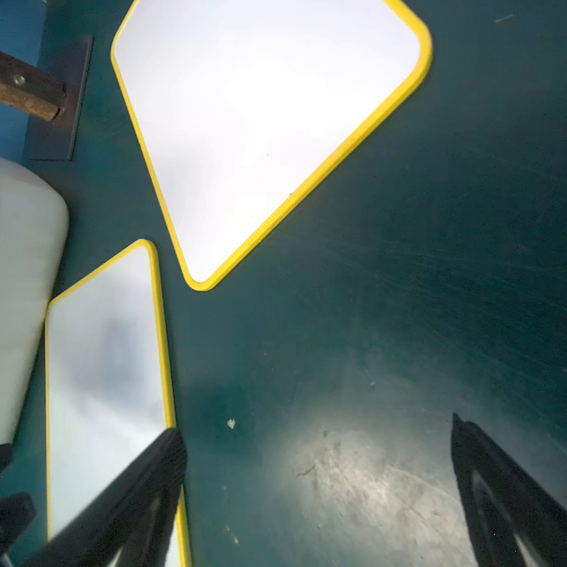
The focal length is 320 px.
Quick one: in the hand's frame, is the yellow-rimmed whiteboard @ x=261, y=85 up or down from the tool line, and how far? Measure in inches. -> 3.8 inches up
Which side of the fingers is the yellow-rimmed whiteboard @ x=261, y=85 on, and how far over? Measure in inches. -> 1.4 inches left
Along the tool's pointing axis, how far past the tip is the yellow-rimmed whiteboard @ x=261, y=85? Measure in inches. -> 7.4 inches
